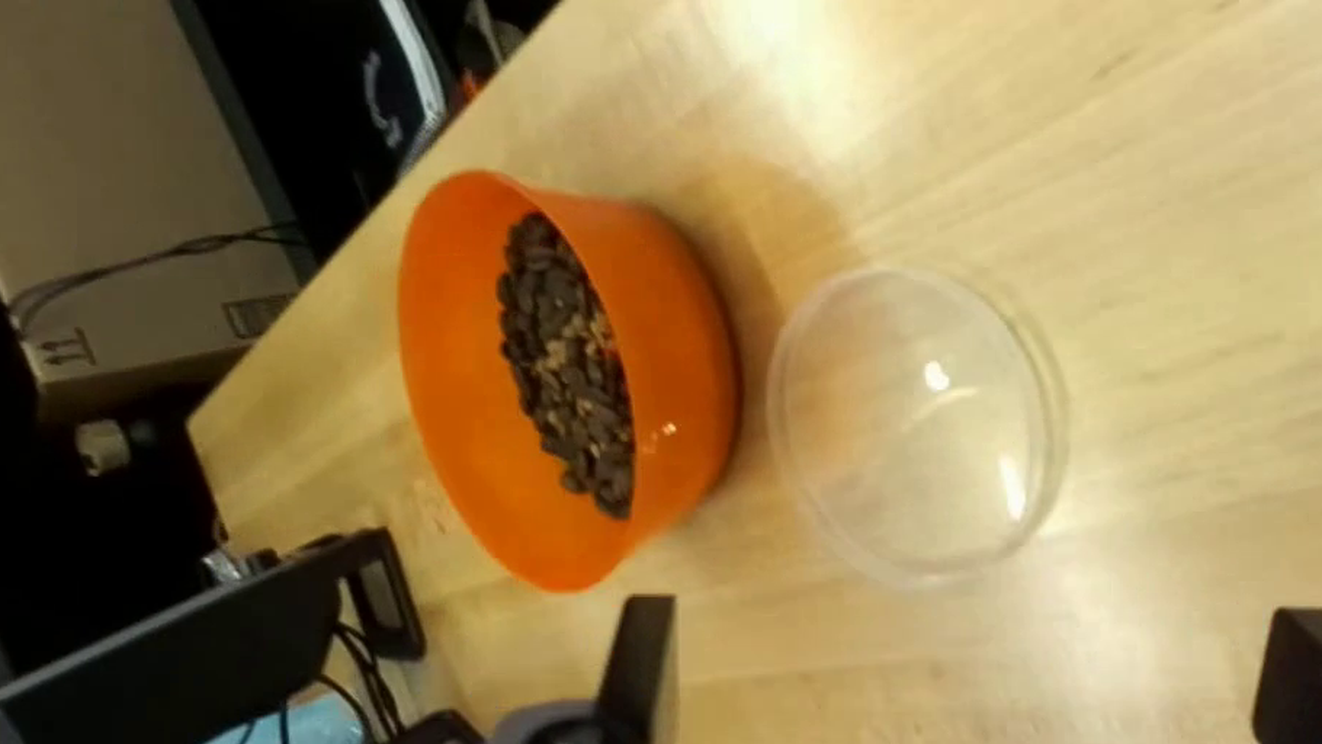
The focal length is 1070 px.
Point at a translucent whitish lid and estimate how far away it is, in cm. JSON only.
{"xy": [913, 404], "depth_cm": 25.8}
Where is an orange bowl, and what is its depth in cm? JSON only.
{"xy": [538, 525], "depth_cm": 32.4}
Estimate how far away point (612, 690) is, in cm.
12.6
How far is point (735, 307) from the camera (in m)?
0.289
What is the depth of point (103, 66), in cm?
116.6
